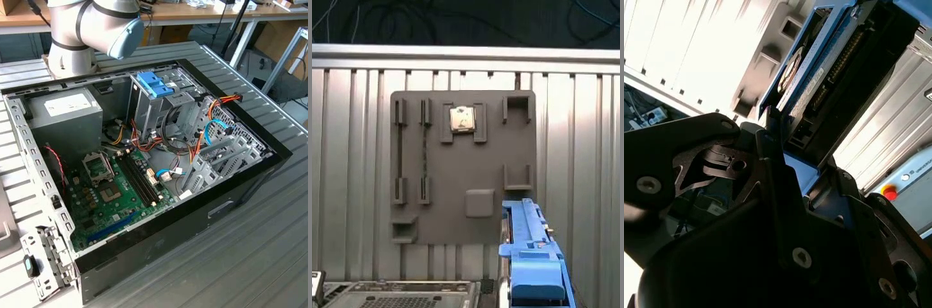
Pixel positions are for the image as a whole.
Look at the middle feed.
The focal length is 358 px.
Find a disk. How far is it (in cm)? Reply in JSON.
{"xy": [534, 285], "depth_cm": 10.3}
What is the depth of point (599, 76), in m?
0.52
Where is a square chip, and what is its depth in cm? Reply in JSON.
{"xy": [463, 118], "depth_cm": 49.5}
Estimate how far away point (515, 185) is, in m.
0.47
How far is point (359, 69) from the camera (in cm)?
51.8
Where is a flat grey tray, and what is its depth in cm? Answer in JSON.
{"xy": [461, 165], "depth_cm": 50.6}
